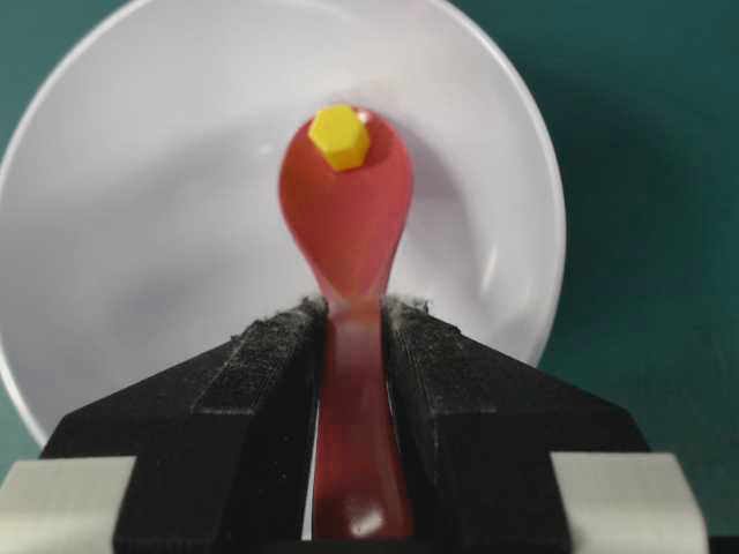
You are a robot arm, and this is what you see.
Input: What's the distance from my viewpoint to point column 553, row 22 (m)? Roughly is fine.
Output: 0.25
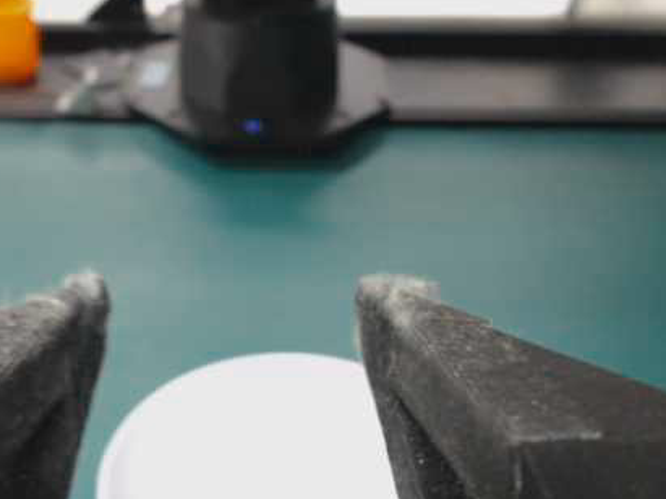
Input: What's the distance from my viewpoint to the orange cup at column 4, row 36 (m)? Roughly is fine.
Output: 0.87
